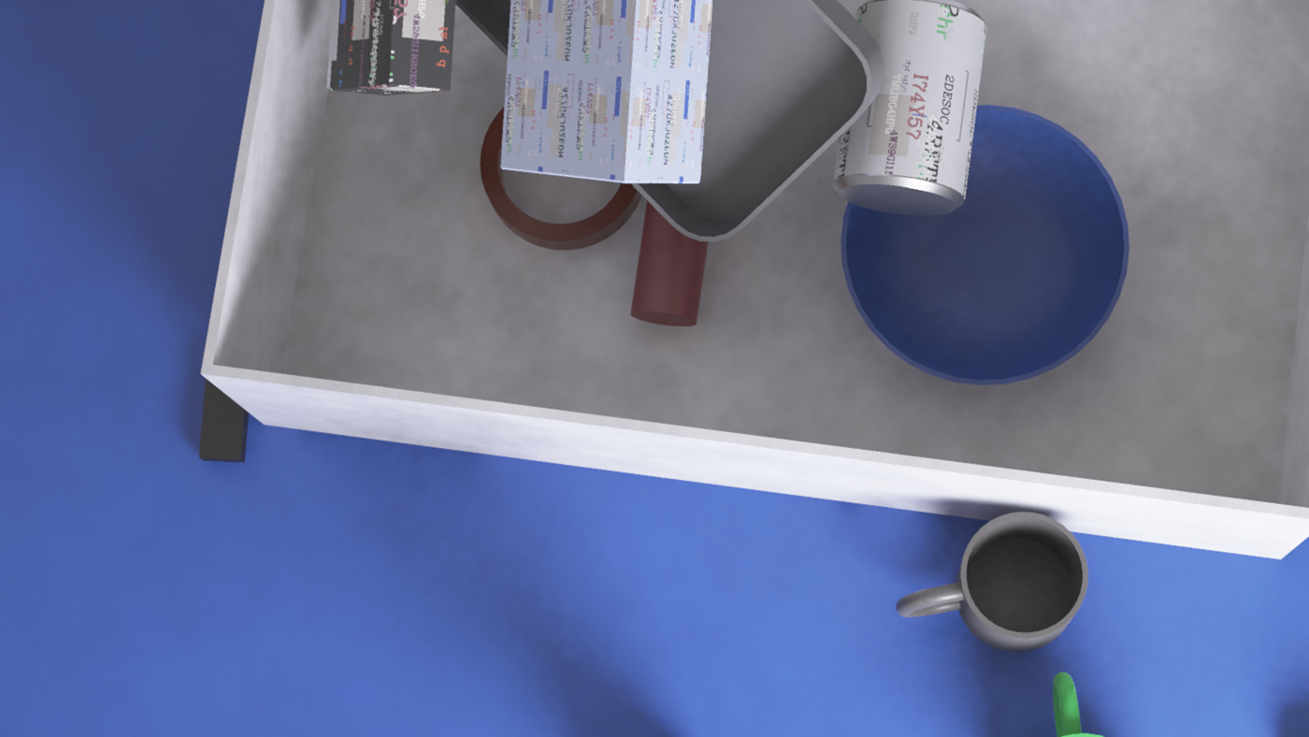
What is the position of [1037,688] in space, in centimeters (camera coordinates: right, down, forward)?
(22.0, 18.4, 169.0)

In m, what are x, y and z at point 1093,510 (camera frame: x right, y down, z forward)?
(0.240, 0.077, 1.607)

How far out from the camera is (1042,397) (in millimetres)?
1717

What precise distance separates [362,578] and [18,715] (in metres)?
0.22

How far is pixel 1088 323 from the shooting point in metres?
1.68

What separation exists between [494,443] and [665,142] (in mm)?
228

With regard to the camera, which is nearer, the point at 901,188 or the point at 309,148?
the point at 901,188

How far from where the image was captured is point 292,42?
1671 millimetres

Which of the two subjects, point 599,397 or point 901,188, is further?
point 599,397

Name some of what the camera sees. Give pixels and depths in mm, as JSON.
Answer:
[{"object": "block", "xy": [222, 427], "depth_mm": 1738}, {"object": "mug", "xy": [1012, 584], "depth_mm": 1697}]

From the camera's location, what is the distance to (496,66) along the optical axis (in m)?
1.78

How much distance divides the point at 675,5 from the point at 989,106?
0.23 m

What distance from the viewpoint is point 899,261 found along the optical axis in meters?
1.73

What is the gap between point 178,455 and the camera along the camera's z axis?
5.740 feet

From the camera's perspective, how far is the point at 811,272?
1.74 metres

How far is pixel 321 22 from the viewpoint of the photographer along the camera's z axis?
5.702ft

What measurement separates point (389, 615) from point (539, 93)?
34.0 centimetres
